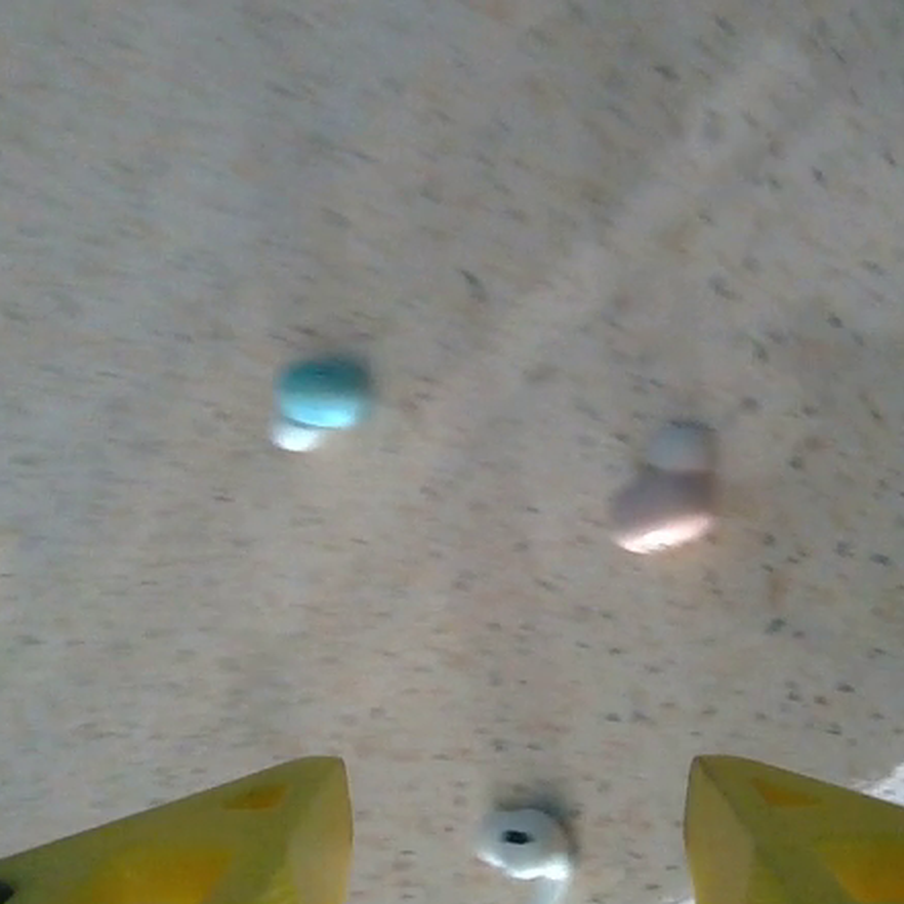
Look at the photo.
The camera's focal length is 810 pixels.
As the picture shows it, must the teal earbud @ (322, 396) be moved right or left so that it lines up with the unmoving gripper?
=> Right.
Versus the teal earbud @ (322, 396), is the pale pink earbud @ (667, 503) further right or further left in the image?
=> Right.
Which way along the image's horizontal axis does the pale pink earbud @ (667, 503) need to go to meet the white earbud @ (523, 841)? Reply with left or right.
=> Left.
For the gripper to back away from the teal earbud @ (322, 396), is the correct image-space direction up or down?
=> Down.
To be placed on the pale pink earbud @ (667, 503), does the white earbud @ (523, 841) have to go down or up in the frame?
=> Up.
